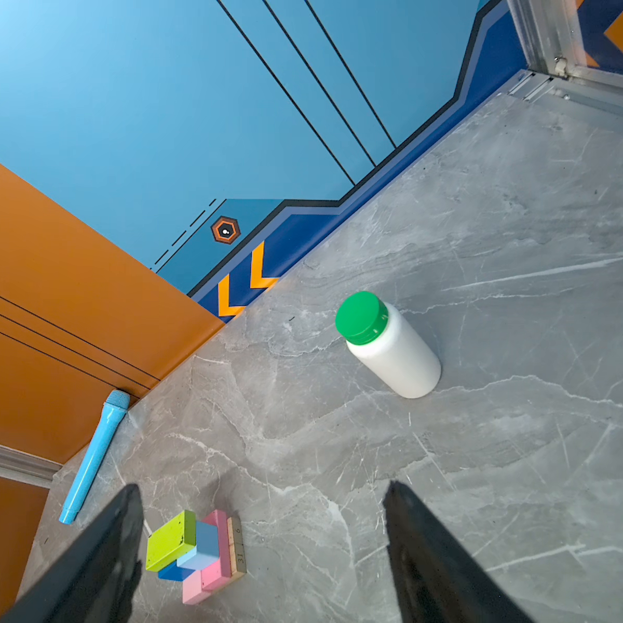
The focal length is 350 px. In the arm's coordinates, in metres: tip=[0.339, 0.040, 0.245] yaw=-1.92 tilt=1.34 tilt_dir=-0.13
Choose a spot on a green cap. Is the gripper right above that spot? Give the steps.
Green cap: pixel (363, 314)
Where the gripper would land: (518, 597)
Error right in the picture ≈ -0.007 m
Error up in the picture ≈ 0.155 m
Picture right, in the arm's axes = (cos(yaw), sin(yaw)) = (cos(-1.92), sin(-1.92)) = (-0.342, -0.940)
Picture up, in the arm's axes = (-sin(yaw), cos(yaw)) = (0.940, -0.342)
Move = error right × picture right + error up × picture up = -0.007 × (-0.342, -0.940) + 0.155 × (0.940, -0.342) = (0.148, -0.046) m
New position = tip + move = (0.339, 0.040) + (0.148, -0.046) = (0.487, -0.006) m
Length of the move = √(0.148² + (-0.046)²) = 0.155 m
Lined up (within 0.02 m)? 0.155 ≥ 0.02, so no
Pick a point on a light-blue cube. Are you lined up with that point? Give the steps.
Light-blue cube: pixel (204, 554)
Where the gripper would land: (518, 597)
Error right in the picture ≈ -0.246 m
Error up in the picture ≈ 0.048 m
Picture right, in the arm's axes = (cos(yaw), sin(yaw)) = (cos(-1.92), sin(-1.92)) = (-0.342, -0.940)
Picture up, in the arm's axes = (-sin(yaw), cos(yaw)) = (0.940, -0.342)
Move = error right × picture right + error up × picture up = -0.246 × (-0.342, -0.940) + 0.048 × (0.940, -0.342) = (0.129, 0.215) m
New position = tip + move = (0.339, 0.040) + (0.129, 0.215) = (0.468, 0.255) m
Length of the move = √(0.129² + 0.215²) = 0.251 m
Lined up (within 0.02 m)? 0.251 ≥ 0.02, so no
